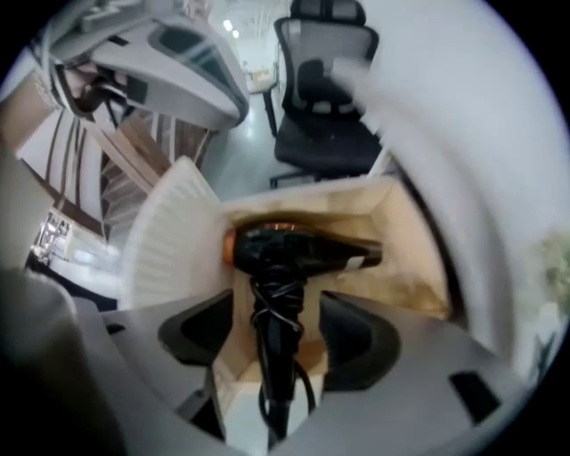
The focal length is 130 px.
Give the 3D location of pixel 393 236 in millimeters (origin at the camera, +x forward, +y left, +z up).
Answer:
(192, -187, -17)

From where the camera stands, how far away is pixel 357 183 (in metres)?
0.170

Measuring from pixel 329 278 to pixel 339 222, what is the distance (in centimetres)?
10.6

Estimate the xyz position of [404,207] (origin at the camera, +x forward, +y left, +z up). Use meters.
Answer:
(0.163, -0.185, 0.028)

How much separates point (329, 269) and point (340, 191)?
10.8 cm

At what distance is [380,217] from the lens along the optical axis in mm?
216

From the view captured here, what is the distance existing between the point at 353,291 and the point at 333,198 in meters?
0.158

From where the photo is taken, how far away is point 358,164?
48.9 centimetres

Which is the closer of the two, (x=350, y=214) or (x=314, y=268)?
(x=314, y=268)

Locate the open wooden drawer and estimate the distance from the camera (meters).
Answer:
[405,240], 0.167 meters

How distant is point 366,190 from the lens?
7.04 inches

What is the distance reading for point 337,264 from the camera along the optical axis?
0.551 feet

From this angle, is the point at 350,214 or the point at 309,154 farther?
the point at 309,154

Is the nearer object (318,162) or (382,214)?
(382,214)

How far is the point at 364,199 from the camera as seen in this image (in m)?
0.199

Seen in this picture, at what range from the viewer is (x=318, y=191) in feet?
0.565

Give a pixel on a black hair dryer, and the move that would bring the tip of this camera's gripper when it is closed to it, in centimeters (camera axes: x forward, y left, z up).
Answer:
(294, 254), offset (5.1, -2.0, 2.0)

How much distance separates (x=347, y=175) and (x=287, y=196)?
1.563 feet

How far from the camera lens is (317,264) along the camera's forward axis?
16.3 cm
